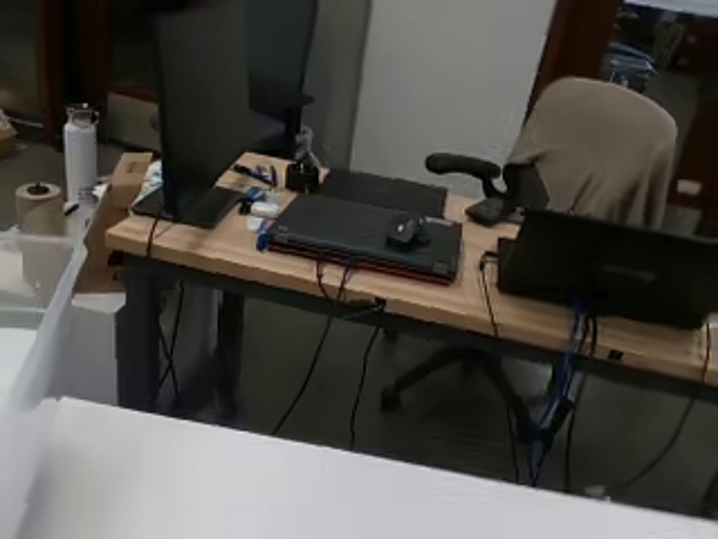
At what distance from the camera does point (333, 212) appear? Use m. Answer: approximately 1.385 m
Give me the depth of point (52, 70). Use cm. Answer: approximately 343.6 cm
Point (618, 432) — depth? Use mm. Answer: approximately 2195 mm
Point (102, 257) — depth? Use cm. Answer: approximately 140.1 cm
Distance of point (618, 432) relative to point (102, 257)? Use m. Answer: approximately 1.658 m
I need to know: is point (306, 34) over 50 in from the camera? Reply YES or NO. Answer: YES
